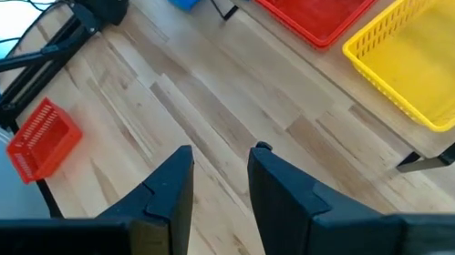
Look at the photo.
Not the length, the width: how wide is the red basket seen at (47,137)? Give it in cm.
15.5
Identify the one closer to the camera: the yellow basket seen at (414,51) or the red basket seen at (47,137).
yellow basket
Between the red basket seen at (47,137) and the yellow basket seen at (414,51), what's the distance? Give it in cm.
68.1
